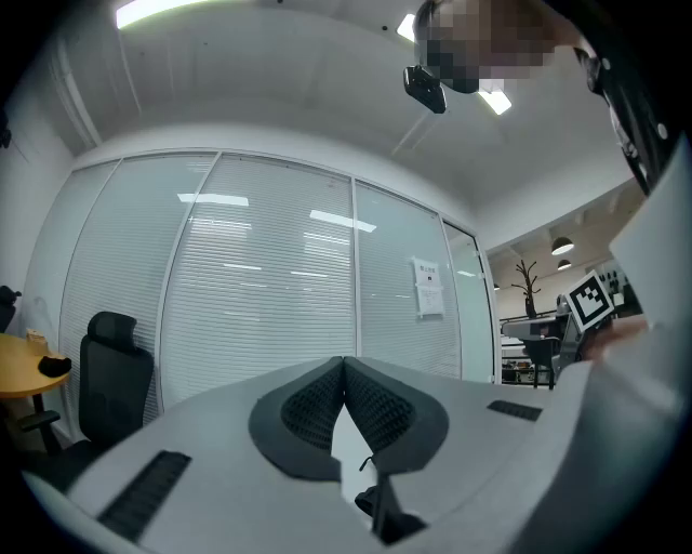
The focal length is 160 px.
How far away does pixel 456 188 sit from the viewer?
2060 millimetres

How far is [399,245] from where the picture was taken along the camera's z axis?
3.986ft

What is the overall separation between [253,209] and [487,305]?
259.0 cm

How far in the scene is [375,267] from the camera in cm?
106.9

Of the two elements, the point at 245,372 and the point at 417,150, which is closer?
the point at 245,372

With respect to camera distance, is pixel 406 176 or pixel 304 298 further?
pixel 406 176

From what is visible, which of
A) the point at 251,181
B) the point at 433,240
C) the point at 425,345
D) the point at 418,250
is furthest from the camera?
the point at 433,240

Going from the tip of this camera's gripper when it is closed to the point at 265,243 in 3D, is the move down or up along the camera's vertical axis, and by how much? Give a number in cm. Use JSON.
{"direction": "up", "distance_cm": 23.8}

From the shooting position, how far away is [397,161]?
157.9cm

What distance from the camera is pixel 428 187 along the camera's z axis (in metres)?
1.68

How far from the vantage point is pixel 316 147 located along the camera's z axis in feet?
3.80

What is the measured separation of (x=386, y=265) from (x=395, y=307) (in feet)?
0.96

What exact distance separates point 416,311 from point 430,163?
2179 millimetres

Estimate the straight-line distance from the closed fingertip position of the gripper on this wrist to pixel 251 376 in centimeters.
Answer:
80.1

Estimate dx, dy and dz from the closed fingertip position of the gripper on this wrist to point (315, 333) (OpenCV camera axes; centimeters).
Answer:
(-15.2, 23.5, 70.5)

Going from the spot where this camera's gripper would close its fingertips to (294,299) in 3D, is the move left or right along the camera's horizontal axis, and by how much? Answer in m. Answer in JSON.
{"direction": "left", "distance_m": 0.258}

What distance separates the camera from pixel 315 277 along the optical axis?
893mm

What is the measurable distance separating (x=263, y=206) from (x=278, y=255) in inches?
13.28

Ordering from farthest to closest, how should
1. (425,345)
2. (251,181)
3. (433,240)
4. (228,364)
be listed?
1. (433,240)
2. (425,345)
3. (251,181)
4. (228,364)

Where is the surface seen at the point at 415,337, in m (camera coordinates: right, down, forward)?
(0.507, 0.413, 1.055)

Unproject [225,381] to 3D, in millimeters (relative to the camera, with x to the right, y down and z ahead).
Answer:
(-546, 481, 589)

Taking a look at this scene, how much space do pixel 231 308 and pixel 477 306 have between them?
7.317 feet

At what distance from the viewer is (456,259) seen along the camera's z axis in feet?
5.11

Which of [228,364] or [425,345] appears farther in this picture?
[425,345]

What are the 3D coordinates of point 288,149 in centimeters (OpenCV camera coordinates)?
(-42.5, -99.3, 104.2)

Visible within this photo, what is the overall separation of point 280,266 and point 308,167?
2.645 ft

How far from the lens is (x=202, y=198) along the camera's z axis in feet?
2.41
